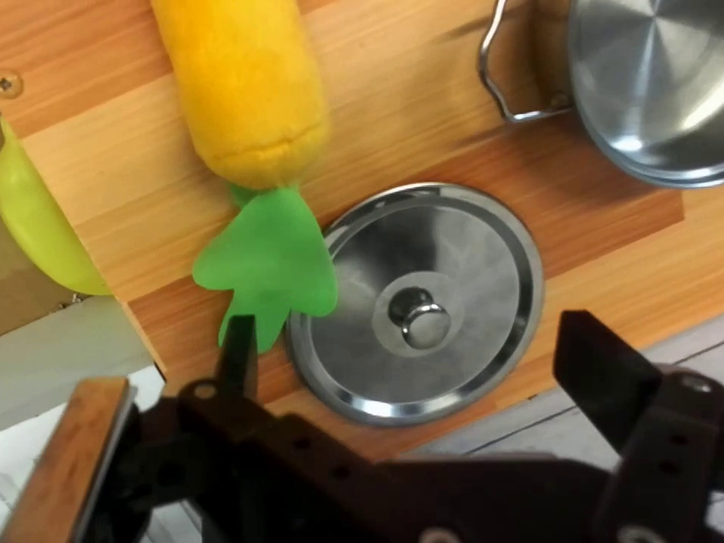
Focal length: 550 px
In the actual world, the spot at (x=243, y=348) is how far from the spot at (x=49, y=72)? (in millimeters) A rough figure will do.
103 mm
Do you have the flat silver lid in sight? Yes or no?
Yes
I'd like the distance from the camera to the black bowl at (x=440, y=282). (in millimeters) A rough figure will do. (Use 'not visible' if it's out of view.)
not visible
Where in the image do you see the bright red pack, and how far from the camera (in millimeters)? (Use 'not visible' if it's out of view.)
not visible
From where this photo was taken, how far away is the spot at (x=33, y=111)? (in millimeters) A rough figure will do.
158 mm
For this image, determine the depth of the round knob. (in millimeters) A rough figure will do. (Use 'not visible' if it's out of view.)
203 mm
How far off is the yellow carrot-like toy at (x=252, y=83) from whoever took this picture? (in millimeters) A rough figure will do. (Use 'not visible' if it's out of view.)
135 mm
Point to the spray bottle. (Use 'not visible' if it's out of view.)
not visible
